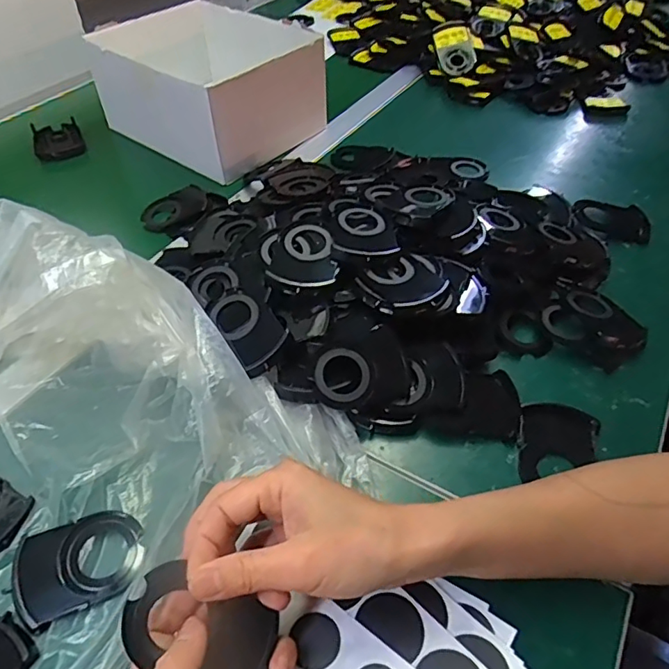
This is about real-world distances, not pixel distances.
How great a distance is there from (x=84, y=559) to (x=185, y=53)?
0.702 meters

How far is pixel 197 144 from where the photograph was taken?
24.51 inches

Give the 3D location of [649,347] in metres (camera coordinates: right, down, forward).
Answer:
(0.269, 0.011, 0.458)

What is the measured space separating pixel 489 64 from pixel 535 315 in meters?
0.528

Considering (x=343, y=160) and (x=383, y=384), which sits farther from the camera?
(x=343, y=160)

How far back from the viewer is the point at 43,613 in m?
0.319

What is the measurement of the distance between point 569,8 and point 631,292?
644mm

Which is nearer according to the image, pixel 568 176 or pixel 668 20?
pixel 568 176

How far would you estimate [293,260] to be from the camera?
1.490 feet

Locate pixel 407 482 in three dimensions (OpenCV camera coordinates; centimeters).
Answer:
(5.2, 10.6, 38.4)

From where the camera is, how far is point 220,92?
22.58 inches

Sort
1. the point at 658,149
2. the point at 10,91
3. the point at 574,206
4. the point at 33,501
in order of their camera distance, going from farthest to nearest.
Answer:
1. the point at 10,91
2. the point at 658,149
3. the point at 574,206
4. the point at 33,501

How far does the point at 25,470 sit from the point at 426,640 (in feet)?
0.959

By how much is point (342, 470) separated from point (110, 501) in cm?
16.0

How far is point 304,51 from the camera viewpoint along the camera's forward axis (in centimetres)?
62.9

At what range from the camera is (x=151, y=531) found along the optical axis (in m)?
0.352

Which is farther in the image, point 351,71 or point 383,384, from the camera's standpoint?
point 351,71

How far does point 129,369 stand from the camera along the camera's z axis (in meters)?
0.442

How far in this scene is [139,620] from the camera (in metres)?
0.271

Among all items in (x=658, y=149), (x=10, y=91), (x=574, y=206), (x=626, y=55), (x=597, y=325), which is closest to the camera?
(x=597, y=325)

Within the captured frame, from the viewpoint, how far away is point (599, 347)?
452mm

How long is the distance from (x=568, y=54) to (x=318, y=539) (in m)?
0.828

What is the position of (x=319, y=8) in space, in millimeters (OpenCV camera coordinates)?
(-29, -638, 1051)
